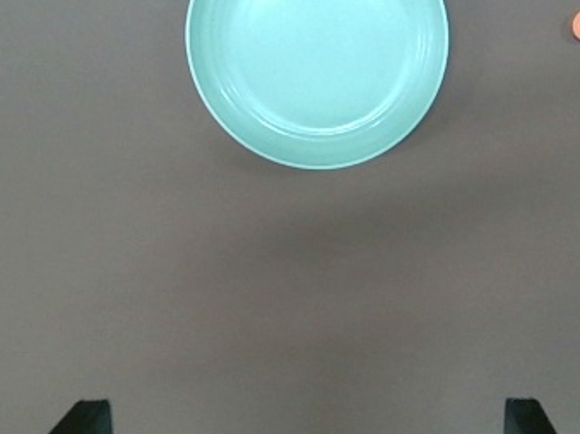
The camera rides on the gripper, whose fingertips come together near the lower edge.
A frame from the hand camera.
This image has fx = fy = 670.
In the eye-in-hand camera, how far vertically is the blue plate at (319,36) from the gripper's approach line?
A: 12.9 centimeters down
B: 12.9 centimeters up
B
